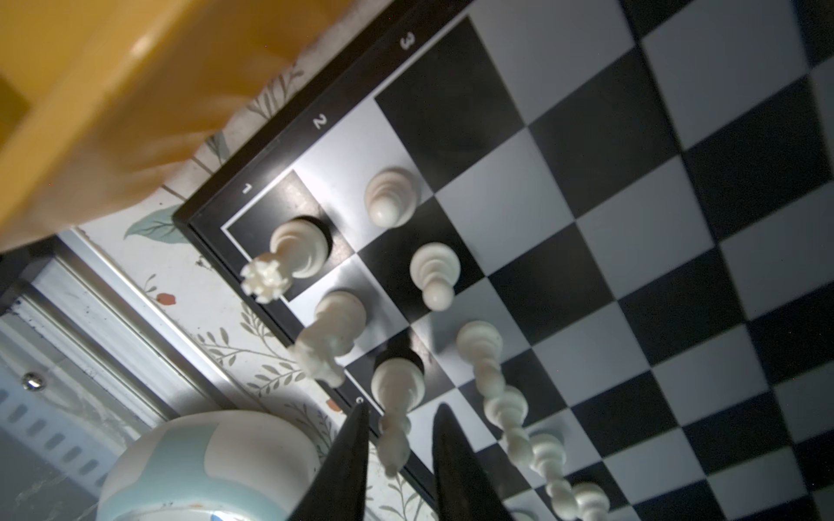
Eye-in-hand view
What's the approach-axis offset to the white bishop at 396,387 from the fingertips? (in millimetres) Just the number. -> 9
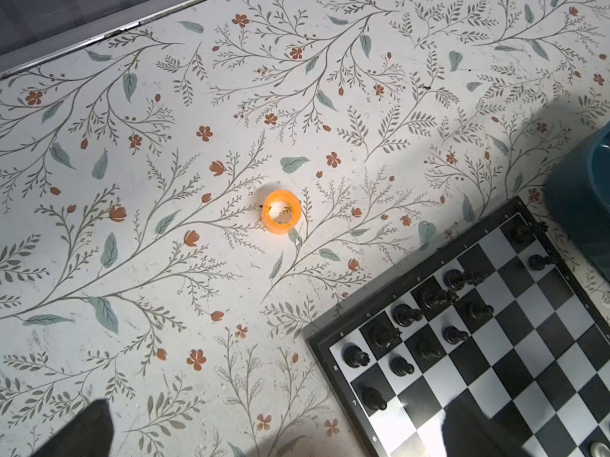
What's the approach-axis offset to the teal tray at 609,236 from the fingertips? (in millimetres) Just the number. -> 234
